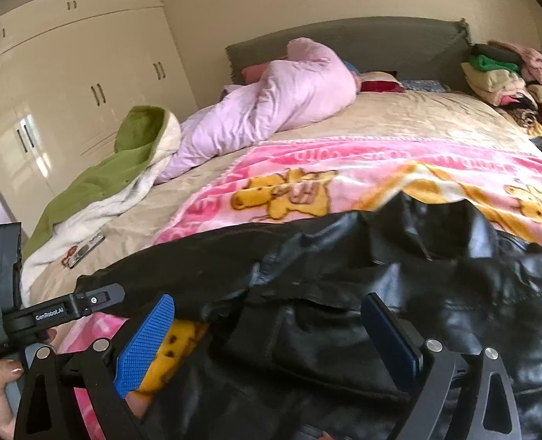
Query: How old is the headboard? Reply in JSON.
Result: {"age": null, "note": "can't tell from the photo"}
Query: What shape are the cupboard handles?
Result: They are short, thin, straight bars.
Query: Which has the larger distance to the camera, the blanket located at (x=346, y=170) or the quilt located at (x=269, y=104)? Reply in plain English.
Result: I think the quilt.
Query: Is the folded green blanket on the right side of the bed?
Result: No, it's on the left side.
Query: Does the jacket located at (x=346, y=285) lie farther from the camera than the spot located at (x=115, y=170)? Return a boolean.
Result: false
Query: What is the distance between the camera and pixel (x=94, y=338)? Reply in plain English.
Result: It's roughly 257mm from the lens.
